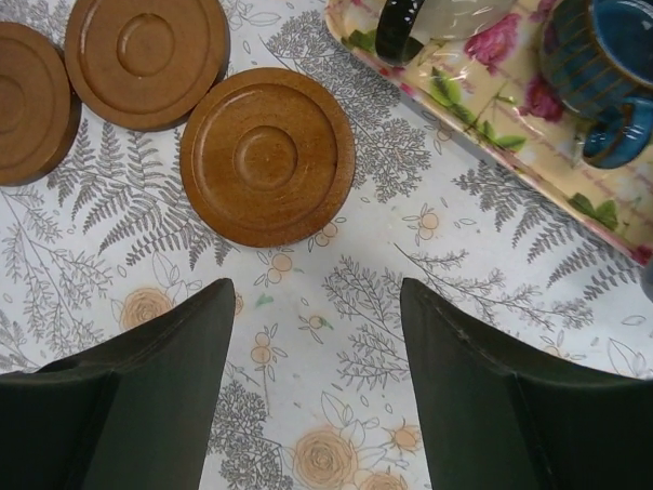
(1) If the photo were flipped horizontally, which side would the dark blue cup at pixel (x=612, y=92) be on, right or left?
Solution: left
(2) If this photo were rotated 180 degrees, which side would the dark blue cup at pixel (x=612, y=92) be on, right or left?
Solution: left
